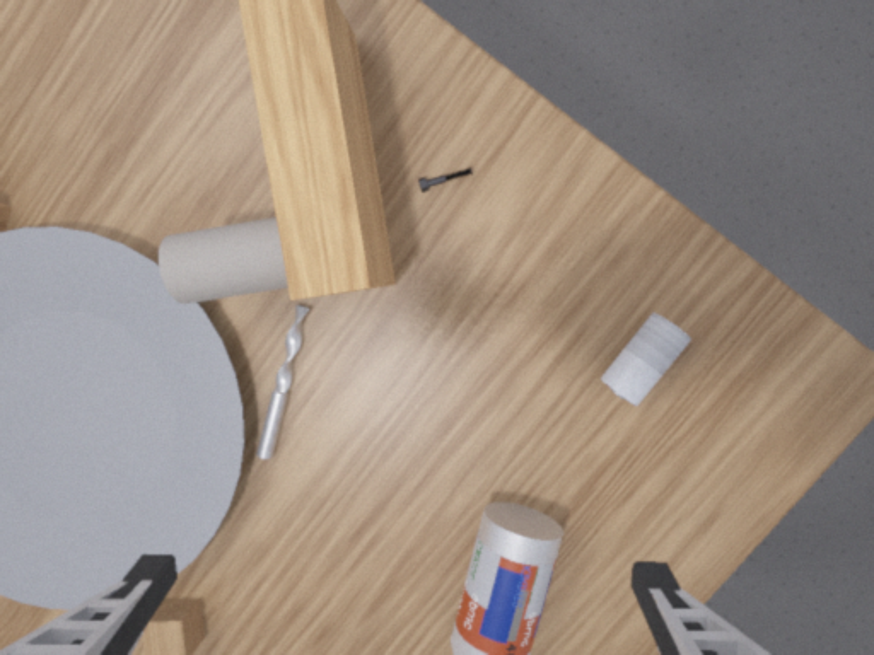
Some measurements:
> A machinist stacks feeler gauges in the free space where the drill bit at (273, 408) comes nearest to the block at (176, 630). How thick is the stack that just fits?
Approximately 11.0 cm
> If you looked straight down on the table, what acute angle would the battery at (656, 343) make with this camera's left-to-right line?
Approximately 53 deg
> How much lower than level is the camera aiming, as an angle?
Approximately 83 deg
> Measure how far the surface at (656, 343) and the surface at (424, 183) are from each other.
Approximately 16.4 cm
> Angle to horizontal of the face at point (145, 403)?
Approximately 0 deg
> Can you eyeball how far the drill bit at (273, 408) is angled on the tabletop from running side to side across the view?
Approximately 75 deg
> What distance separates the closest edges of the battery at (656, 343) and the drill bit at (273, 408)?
Approximately 18.3 cm
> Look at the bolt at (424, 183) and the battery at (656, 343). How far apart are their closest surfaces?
Approximately 13.5 cm
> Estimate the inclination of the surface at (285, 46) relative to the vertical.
Approximately 90 deg
